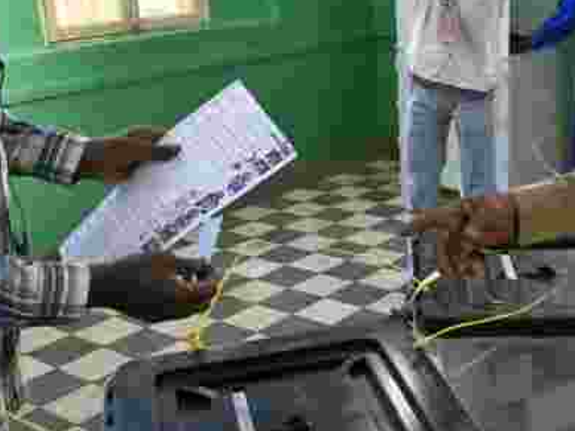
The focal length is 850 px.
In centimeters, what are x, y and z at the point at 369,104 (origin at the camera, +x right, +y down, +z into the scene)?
(51, -69, 517)

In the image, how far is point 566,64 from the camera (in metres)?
3.77

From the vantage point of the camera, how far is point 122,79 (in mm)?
3840

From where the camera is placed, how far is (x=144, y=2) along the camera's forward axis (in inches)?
162

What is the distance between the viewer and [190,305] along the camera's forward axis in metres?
1.03

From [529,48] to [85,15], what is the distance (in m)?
2.01

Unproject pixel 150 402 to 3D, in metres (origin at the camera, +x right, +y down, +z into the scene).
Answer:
(-0.17, 0.24, 1.15)

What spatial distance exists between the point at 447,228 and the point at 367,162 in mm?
3903

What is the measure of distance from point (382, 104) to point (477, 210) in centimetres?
397

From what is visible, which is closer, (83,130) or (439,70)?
(439,70)

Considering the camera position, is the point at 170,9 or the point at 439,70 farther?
the point at 170,9

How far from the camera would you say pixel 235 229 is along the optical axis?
13.5 feet

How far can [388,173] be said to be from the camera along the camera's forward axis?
4932 millimetres

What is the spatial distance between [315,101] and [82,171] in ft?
11.8

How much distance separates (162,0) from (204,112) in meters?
3.11

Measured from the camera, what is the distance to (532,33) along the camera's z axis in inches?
143

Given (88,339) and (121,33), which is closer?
(88,339)

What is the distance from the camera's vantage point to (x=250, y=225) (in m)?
4.18

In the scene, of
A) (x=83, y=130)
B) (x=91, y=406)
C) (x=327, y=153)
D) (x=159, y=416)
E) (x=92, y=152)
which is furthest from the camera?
(x=327, y=153)

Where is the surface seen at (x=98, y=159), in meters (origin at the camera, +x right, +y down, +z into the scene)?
(-0.28, -0.09, 1.32)

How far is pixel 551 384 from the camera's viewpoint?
163 cm

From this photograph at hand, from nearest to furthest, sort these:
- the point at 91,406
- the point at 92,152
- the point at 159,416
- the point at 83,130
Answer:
1. the point at 159,416
2. the point at 92,152
3. the point at 91,406
4. the point at 83,130

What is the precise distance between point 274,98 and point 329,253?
47.9 inches
